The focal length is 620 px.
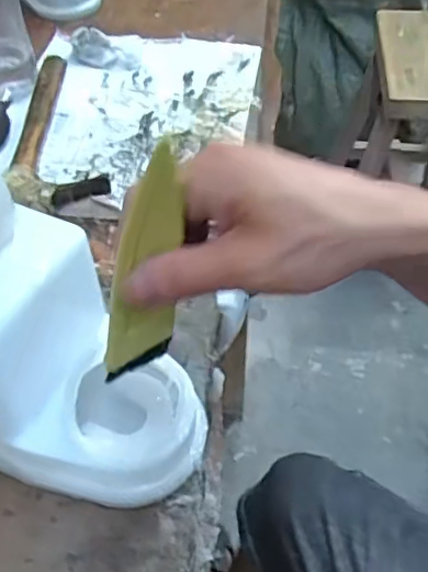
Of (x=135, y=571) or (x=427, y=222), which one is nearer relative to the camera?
(x=427, y=222)

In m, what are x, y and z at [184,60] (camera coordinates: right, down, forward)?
(-0.032, -0.241, 0.664)

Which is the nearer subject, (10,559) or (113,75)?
(10,559)

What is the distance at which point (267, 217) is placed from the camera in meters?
0.250

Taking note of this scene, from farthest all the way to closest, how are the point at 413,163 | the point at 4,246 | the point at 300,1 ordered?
the point at 413,163 > the point at 300,1 > the point at 4,246

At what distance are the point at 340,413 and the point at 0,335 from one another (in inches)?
37.90

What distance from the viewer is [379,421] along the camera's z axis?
3.834ft

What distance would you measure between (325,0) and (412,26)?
10.11 inches

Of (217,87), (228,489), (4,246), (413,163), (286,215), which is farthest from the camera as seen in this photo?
(413,163)

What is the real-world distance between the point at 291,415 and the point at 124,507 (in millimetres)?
841

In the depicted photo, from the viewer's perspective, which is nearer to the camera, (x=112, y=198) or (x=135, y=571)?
(x=135, y=571)

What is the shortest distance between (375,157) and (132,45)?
94.9cm

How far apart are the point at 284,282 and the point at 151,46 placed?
50.1 centimetres

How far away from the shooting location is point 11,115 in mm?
583

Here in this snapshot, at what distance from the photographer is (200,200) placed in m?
0.258

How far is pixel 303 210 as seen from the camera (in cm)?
24.9

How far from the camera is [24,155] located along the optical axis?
0.528 m

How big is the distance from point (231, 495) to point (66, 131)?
733 mm

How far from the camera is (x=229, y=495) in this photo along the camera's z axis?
108.0 centimetres

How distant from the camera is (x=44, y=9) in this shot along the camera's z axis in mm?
738

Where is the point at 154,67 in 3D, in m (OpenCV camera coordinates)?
(-0.064, -0.231, 0.654)

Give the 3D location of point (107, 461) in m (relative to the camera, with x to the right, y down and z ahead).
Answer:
(-0.058, 0.094, 0.334)

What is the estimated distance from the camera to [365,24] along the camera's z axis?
1373mm
